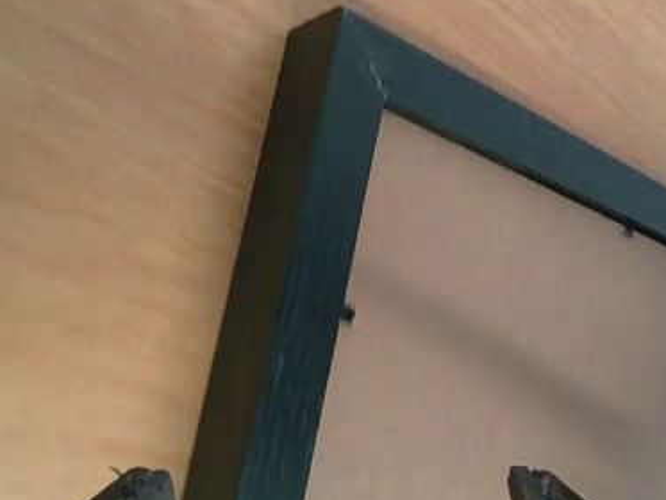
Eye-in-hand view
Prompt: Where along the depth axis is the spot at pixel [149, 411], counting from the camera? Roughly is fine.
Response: 17 centimeters

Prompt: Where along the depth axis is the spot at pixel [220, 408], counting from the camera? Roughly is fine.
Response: 17 centimeters

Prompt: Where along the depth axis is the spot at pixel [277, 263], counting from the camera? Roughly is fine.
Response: 17 centimeters

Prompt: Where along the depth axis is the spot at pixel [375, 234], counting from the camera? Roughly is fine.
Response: 18 centimeters

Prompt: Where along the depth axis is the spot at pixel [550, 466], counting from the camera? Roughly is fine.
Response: 22 centimeters

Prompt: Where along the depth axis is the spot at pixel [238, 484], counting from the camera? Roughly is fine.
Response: 16 centimeters

